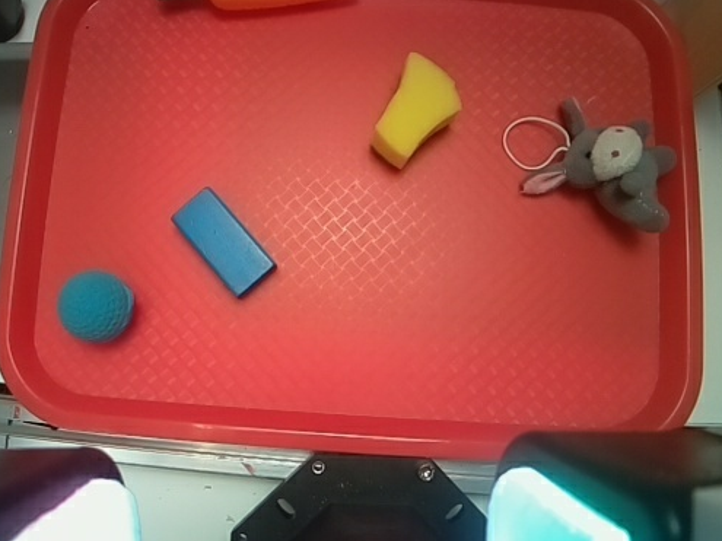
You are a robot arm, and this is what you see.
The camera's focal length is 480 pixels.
Operator: In this picture, how far from the camera is the flat blue block at (223, 241)? Roughly is fine.
Robot: I'd say 0.27 m.
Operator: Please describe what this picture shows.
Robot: The picture shows a red tray holding a blue ball, a blue block, a yellow piece with curved sides, a grey plush animal with a white cord loop, and a partly visible orange object at the top edge, with parts of a gripper at the bottom.
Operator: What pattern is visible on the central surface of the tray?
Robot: The surface bears a raised, woven-looking crosshatch pattern.
Operator: Which is closer: the grey plush mouse at (611, 168), the blue ball at (94, 306)?
Robot: The blue ball, I think.
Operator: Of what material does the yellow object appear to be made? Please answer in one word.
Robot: Foam
Operator: Tell me the distance from the camera to the spot at (248, 190). Roughly is fine.
Robot: That's 0.30 m.
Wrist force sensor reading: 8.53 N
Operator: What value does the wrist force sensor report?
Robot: 8.53 N
Operator: Please tell me the depth of the red tray at (436, 387) as seen from the camera. Roughly is fine.
Robot: The depth is 0.29 m.
